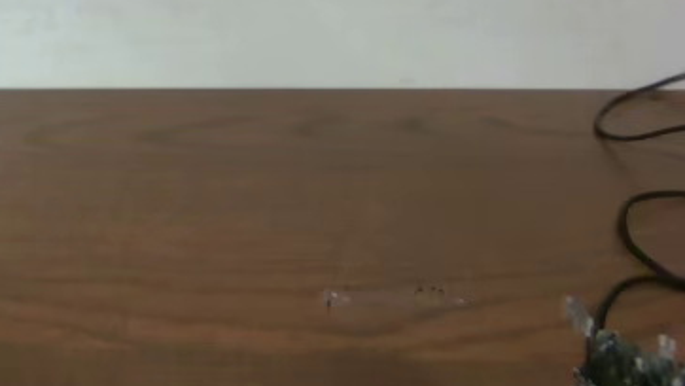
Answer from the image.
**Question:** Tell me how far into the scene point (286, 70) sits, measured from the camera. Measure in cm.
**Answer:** 60.8 centimeters

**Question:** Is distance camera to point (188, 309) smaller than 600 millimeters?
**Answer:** yep

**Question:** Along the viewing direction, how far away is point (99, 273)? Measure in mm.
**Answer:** 366 millimeters

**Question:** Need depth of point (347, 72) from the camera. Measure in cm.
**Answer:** 61.3 centimeters

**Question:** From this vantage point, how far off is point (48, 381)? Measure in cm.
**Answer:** 29.4 centimeters

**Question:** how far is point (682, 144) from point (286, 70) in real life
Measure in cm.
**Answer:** 34.8 centimeters

